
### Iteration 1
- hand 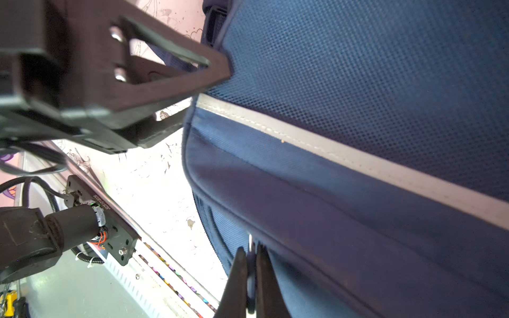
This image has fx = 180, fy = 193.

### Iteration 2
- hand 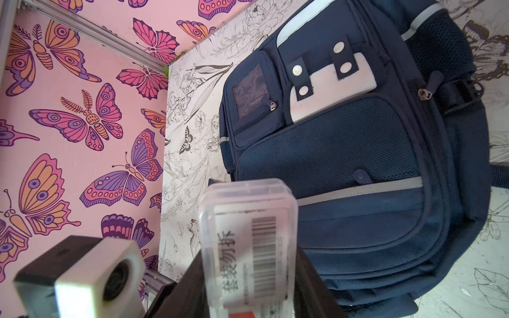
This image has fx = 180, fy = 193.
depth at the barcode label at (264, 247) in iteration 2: 7.6 cm
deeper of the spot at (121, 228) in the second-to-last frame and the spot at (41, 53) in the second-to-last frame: the spot at (121, 228) in the second-to-last frame
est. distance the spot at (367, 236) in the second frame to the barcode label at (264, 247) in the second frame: 17.6 cm
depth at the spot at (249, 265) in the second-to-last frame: 8.2 cm
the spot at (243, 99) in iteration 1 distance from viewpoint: 10.9 cm
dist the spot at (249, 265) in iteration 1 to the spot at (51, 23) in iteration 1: 13.2 cm
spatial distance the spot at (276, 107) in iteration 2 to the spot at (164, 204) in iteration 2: 51.7 cm
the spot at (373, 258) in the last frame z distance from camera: 19.0 cm
